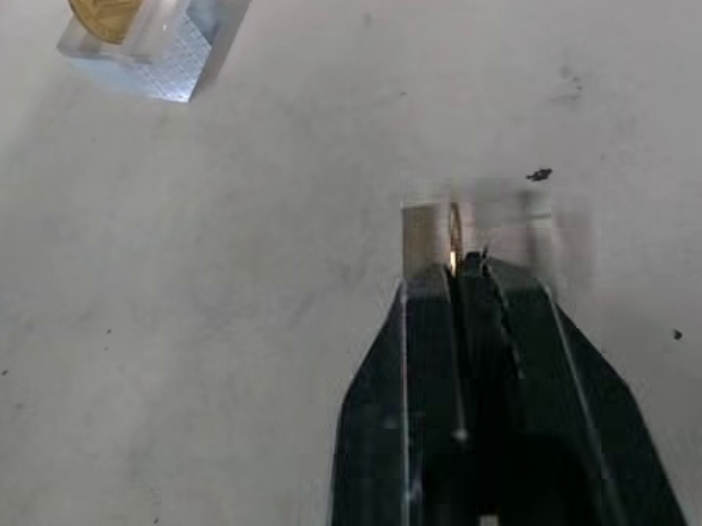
1. I'm trying to figure out how much farther back point (636, 330) is than point (661, 474). Any idea?
(A) 75 millimeters
(B) 38 millimeters
(C) 53 millimeters
(C)
2. I'm trying to figure out how much farther back point (288, 73) is than point (307, 291). Any idea?
(A) 60 millimeters
(B) 96 millimeters
(C) 24 millimeters
(D) 38 millimeters
(C)
3. What's the distance between point (589, 85) and point (288, 73)?
(A) 135 millimeters
(B) 74 millimeters
(B)
4. What's the depth to point (71, 426)?
(A) 138 millimeters
(B) 67 millimeters
(A)
5. What is the Euclidean distance between point (71, 426) and point (420, 171)?
(A) 138 millimeters
(B) 94 millimeters
(B)
6. What's the depth to point (589, 85)?
(A) 136 millimeters
(B) 240 millimeters
(C) 77 millimeters
(D) 425 millimeters
(A)
7. If I drew a straight line from point (661, 474) to point (307, 291), how long would it be?
(A) 87 millimeters
(B) 186 millimeters
(A)
8. How far away does point (420, 171) sit from the point where this was shot?
(A) 37 millimeters
(B) 138 millimeters
(C) 71 millimeters
(B)
